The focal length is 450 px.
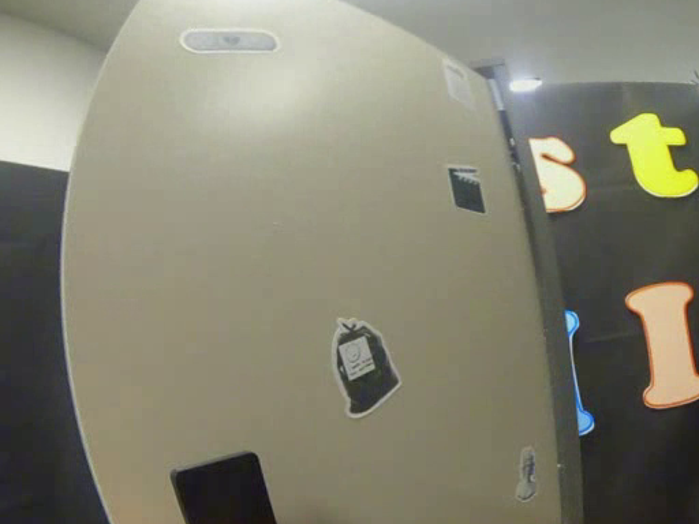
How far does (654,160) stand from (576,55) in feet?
1.42

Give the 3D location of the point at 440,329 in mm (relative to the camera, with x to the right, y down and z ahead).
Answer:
(54, 45, 254)

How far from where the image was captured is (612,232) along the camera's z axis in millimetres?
862

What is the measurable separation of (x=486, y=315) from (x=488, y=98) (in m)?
0.26

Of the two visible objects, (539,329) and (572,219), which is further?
(572,219)

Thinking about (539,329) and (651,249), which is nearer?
(539,329)

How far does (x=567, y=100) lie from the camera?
981 mm

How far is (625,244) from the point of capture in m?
0.84

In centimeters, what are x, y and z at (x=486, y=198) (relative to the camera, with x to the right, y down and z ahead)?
(10.6, -6.1, 33.7)

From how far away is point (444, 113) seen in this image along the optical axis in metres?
0.33

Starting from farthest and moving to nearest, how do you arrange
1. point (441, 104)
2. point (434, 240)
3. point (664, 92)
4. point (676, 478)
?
1. point (664, 92)
2. point (676, 478)
3. point (441, 104)
4. point (434, 240)

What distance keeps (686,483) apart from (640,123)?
1026mm

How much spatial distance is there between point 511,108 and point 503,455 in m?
0.37

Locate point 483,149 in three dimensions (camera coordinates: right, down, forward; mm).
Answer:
(110, -116, 359)

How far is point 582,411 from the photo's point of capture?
784mm

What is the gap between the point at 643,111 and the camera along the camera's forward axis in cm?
90.3

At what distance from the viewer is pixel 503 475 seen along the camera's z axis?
26.1 cm

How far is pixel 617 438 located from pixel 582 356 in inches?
9.08

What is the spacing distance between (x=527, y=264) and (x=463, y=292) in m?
0.11

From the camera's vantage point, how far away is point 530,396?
31.0 cm

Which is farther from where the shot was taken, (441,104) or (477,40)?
(477,40)

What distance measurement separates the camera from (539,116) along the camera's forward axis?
3.254ft

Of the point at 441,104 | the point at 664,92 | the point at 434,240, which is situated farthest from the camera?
the point at 664,92
